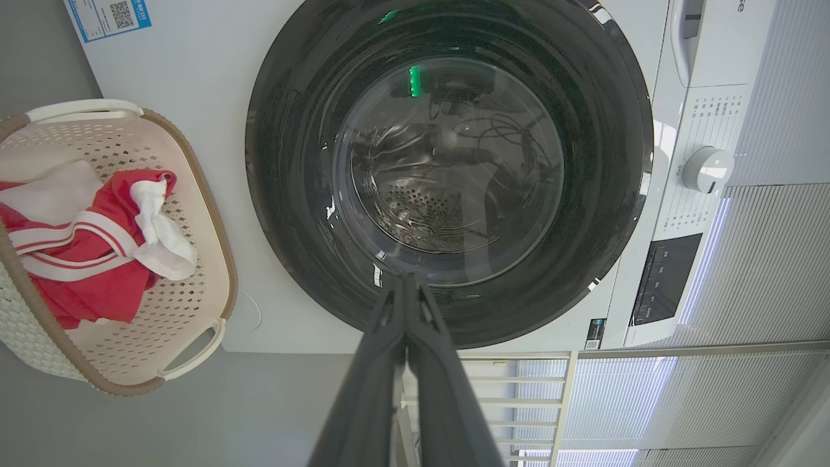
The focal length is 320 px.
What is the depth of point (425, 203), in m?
0.43
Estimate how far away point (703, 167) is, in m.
0.35
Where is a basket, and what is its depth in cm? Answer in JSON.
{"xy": [194, 168], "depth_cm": 40.0}
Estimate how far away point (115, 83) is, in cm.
37.8
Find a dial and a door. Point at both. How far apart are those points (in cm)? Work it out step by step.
Dial: at (709, 170), depth ≈ 34.6 cm
Door: at (292, 162), depth ≈ 36.6 cm
Gap across the image ≈ 47.9 cm
Depth gap = 36.6 − 34.6 = 2.0 cm
Distance = √(gap across the image² + depth gap²) = √(47.9² + 2.0²) = 47.9 cm
